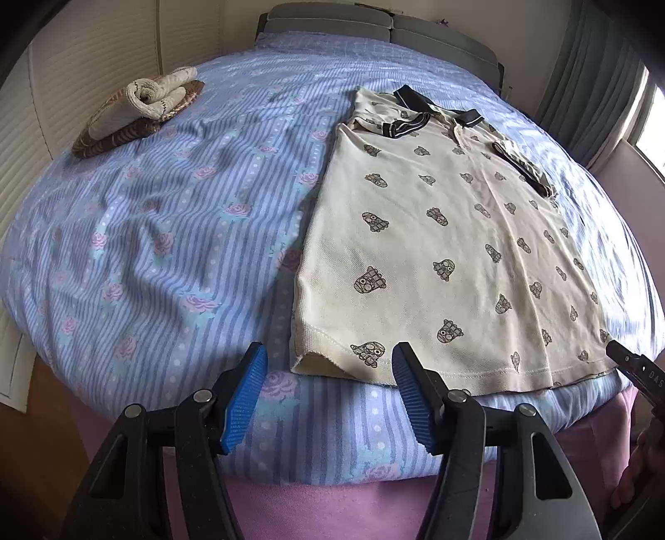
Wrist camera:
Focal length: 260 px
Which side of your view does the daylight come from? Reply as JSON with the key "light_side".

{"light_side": "right"}

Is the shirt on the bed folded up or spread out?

The shirt is spread out flat on the bed.

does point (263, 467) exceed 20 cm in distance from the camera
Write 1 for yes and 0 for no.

0

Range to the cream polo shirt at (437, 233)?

Approximately 20 cm.

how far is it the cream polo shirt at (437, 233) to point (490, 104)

Roughly 100 cm.

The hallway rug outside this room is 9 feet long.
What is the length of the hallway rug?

The hallway rug is 9 feet long.

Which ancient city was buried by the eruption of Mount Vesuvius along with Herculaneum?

Pompeii

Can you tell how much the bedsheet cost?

No, the photo can't show its price.

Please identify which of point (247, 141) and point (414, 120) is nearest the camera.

Point (247, 141) is in front.

